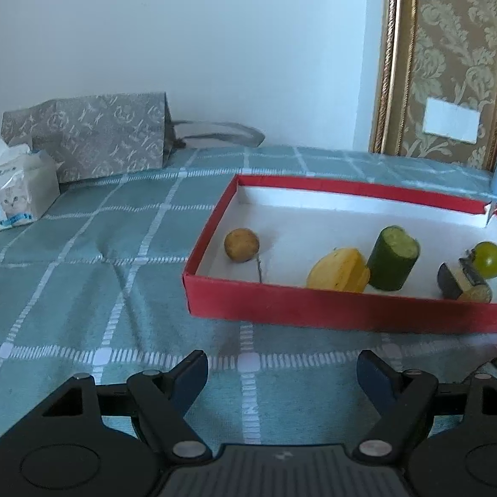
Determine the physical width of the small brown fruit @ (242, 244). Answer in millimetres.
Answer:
27 millimetres
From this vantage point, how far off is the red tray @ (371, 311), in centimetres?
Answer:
18.7 centimetres
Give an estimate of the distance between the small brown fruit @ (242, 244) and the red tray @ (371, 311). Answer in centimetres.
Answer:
11.0 centimetres
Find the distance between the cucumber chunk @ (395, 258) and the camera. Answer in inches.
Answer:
8.5 inches
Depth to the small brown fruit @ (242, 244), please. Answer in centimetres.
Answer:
23.9 centimetres
